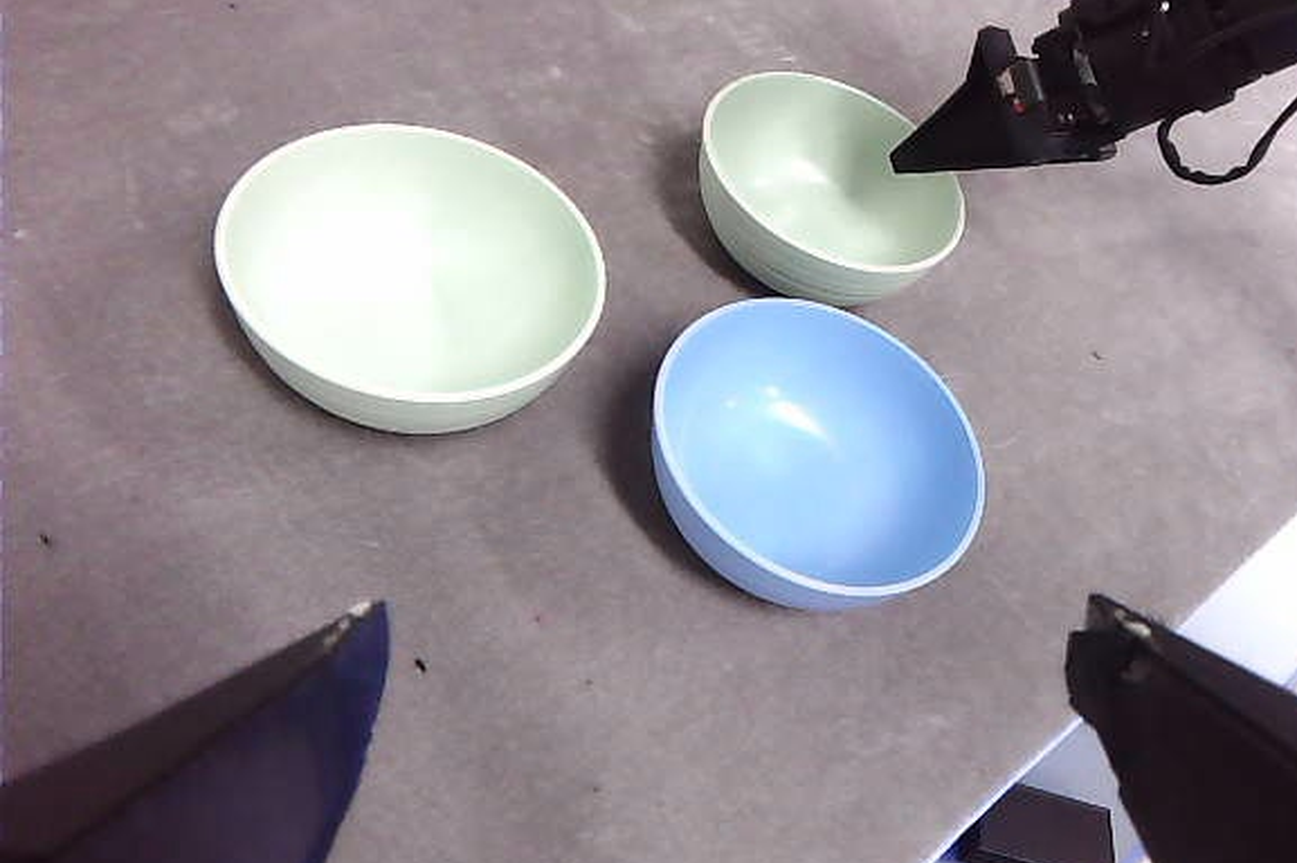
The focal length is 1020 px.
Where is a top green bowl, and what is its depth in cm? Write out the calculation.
Pixel: (812, 212)
Opposite edges: (722, 91), (911, 280)
Apparent size = √((911 − 722)² + (280 − 91)²) = 267 px
Physical size ≈ 13.4 cm
Depth = focal length × physical size / apparent size = 1020 × 13.4 / 267 = 51.2 cm
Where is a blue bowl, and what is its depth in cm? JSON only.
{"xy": [817, 455], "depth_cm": 45.0}
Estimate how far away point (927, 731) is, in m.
0.399
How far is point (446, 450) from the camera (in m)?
0.402
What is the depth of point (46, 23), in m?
0.460
